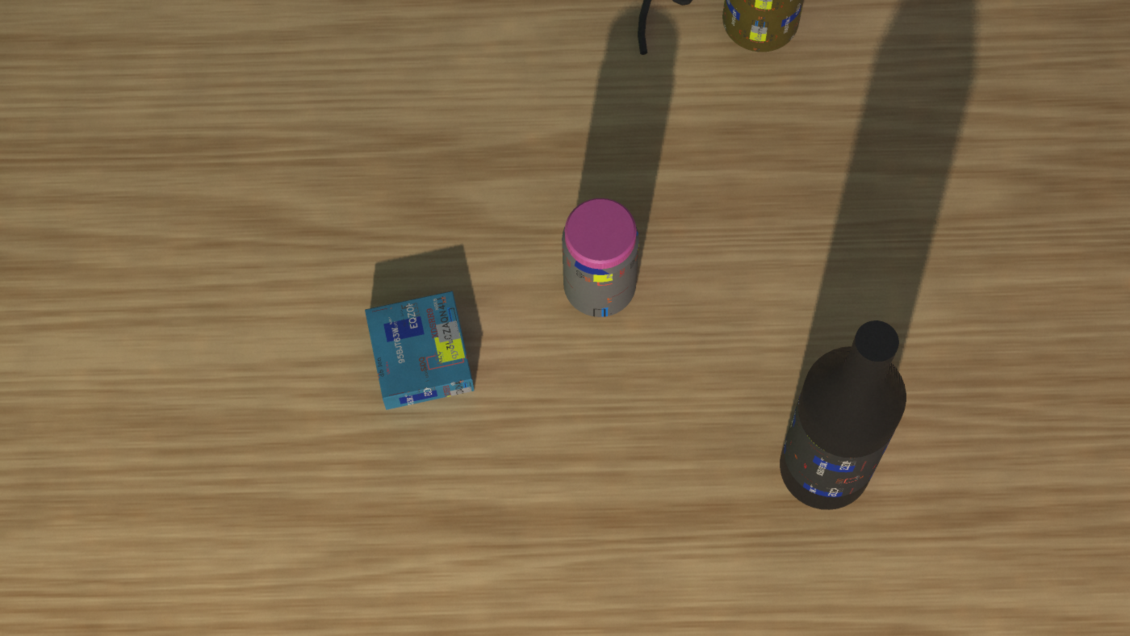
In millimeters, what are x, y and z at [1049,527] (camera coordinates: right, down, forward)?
(397, 172, 1547)

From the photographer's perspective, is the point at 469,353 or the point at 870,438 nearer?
the point at 870,438

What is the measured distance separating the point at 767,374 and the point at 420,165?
0.358m

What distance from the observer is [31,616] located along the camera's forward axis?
1531mm

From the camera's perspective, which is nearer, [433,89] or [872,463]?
[872,463]

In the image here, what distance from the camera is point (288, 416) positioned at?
1589mm

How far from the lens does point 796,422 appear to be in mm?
1444

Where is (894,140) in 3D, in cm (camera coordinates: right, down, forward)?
(29.2, -15.8, 167.3)

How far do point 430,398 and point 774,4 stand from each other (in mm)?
448

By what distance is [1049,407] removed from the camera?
1583mm

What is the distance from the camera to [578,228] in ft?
4.971

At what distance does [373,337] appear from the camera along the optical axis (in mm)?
1580

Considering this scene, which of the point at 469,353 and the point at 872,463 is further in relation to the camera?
the point at 469,353

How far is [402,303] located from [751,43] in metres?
0.396

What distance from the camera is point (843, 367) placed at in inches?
52.68

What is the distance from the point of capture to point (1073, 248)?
64.33 inches

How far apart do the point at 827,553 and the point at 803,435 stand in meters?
0.155
